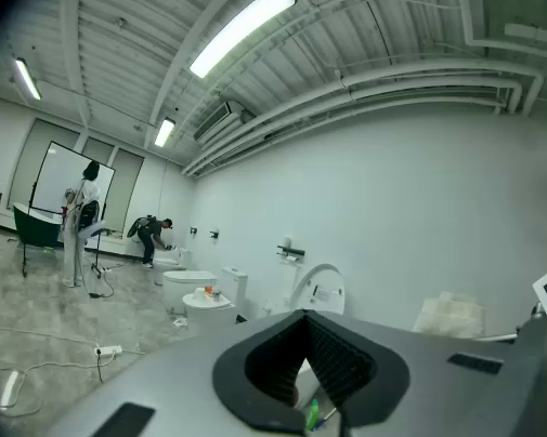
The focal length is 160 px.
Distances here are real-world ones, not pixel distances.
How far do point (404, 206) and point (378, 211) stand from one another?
0.665ft

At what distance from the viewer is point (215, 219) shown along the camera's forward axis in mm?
3120

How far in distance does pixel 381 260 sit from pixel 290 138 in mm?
1909

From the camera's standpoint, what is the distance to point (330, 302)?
102.3 cm

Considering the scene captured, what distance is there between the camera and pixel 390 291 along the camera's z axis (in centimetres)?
87.6

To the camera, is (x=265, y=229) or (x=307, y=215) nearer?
(x=307, y=215)

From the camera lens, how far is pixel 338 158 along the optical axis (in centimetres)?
152.1

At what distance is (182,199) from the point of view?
4432 mm

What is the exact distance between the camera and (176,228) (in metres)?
4.211

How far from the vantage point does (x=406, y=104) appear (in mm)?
1105

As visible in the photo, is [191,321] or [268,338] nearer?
[268,338]

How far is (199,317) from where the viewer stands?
51.58 inches

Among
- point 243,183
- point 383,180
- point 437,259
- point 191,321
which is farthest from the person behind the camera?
point 243,183

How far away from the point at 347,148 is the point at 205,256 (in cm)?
294.0

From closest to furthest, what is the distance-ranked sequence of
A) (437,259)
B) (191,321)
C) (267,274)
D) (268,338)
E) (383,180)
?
1. (268,338)
2. (437,259)
3. (383,180)
4. (191,321)
5. (267,274)

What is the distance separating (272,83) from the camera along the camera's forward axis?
5.557 feet

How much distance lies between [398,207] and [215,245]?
2.757 metres

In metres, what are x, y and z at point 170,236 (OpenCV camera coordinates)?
(-2.733, 0.427, 4.090)

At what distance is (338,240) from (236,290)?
1.109 meters

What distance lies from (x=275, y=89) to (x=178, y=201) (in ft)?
12.562

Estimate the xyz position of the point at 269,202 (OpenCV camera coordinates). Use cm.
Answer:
(-5.7, -19.9, 208.6)

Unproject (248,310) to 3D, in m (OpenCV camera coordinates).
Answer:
(-0.337, 1.130, 1.848)
